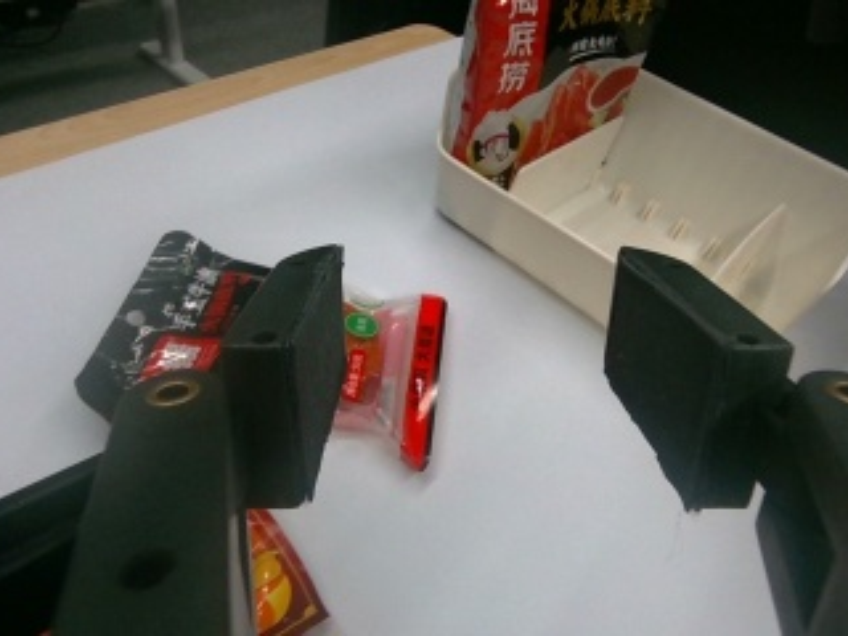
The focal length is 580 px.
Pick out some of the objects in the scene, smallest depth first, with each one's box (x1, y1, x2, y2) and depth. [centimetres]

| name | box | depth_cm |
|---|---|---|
| red clear snack packet | [246, 509, 329, 636] | 20.1 |
| black snack packet | [74, 231, 270, 421] | 27.9 |
| red clear snack packet | [334, 292, 448, 472] | 28.6 |
| red clear snack packet | [445, 0, 665, 188] | 32.3 |

